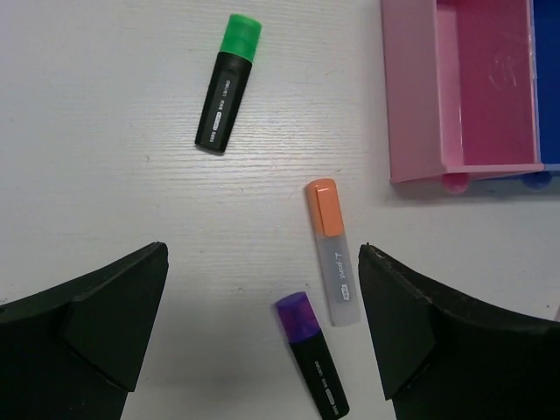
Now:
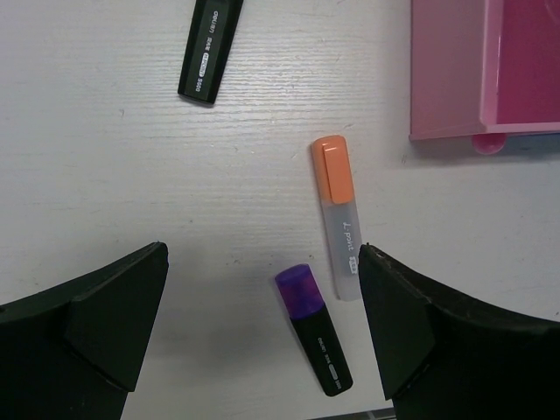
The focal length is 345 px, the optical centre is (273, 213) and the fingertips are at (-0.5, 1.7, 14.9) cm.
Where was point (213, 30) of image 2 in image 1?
[226, 94]
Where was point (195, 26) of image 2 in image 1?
[211, 91]
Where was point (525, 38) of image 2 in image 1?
[478, 103]
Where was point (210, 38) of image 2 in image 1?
[223, 101]
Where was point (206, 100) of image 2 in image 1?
[218, 148]
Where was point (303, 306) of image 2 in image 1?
[300, 330]
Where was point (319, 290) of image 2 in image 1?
[315, 316]
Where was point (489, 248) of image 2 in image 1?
[469, 279]
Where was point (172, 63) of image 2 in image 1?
[191, 120]
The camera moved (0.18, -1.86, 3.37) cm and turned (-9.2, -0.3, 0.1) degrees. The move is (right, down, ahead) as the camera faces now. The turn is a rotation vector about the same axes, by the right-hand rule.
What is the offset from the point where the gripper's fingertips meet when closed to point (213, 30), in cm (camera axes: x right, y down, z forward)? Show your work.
Same point in image 1: (226, 94)
Lens distortion: small, but the point shifts too little to triangulate reliably
Estimated depth ≈ 20.6 cm
Right of the camera = (x − centre x) × depth / focal length = (213 − 273) × 20.6 / 345 = -3.6 cm
Down from the camera = (y − centre y) × depth / focal length = (30 − 213) × 20.6 / 345 = -10.9 cm
Offset = (right, down, depth) − fingertips = (-3.6, -10.9, 20.6) − (-0.5, 1.7, 14.9) = (-3.1, -12.6, 5.7) cm
Between the fingers? no
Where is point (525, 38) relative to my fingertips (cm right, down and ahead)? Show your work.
Same point in image 1: (478, 103)
Lens distortion: small
Corrected for the turn = (478, 103) rotated by (9.2, 0.3, -0.1) degrees = (494, 37)
Parallax in x = 494 − 525 = -31 px
Pixels from centre = 494 − 273 = 221 px
Depth = (focal length × move right − pixels from centre × move ahead) / parallax = (345 × 0.18 − 221 × 3.37) / (-31) = (62.1 − 744.77) / (-31) = -682.67 / (-31) = 22.0 cm
Right of the camera ≈ 16.3 cm
Down from the camera ≈ -11.3 cm
Offset = (right, down, depth) − fingertips = (16.3, -11.3, 22.0) − (-0.5, 1.7, 14.9) = (16.8, -13.0, 7.1) cm
Between the fingers? no
